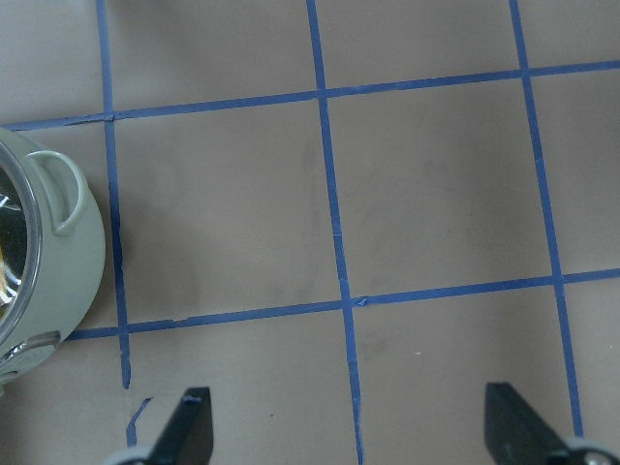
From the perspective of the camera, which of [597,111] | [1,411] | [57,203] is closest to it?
[57,203]

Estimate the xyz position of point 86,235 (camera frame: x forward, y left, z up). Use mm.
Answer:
(417, 208, -2)

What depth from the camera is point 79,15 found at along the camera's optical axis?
0.51 m

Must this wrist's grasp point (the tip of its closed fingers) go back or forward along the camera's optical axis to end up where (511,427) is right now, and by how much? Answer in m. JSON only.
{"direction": "back", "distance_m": 0.035}

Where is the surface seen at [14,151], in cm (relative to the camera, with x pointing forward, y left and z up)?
(36.9, 24.5, 6.8)

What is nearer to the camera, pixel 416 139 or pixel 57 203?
pixel 57 203

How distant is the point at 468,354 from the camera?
1.606 feet

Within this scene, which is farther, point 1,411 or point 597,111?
point 597,111

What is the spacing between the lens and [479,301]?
49.4cm

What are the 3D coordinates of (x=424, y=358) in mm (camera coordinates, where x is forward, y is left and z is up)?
(488, -123, -136)

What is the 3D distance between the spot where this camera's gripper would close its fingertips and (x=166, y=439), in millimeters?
68

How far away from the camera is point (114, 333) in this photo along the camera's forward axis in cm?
48.6

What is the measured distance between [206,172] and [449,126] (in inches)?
10.94

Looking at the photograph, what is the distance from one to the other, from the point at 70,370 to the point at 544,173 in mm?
566

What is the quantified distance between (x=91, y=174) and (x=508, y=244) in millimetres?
469

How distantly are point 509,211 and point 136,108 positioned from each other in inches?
17.08

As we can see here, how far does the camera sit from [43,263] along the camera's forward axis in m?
0.36

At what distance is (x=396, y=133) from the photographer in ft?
1.66

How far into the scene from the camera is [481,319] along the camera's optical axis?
493mm

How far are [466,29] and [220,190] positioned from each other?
33.7cm

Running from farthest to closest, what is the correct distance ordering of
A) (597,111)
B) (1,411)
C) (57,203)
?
1. (597,111)
2. (1,411)
3. (57,203)

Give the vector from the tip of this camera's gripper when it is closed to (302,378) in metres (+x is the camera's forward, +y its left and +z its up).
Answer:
(0.325, 0.021, -0.098)

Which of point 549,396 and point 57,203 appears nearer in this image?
point 57,203

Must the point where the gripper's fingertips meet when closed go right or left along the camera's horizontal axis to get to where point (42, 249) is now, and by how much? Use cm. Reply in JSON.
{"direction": "left", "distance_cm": 22.8}

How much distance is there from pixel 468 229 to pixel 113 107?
420 mm

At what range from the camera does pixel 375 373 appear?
48.7 centimetres

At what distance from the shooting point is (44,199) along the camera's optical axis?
0.37 m
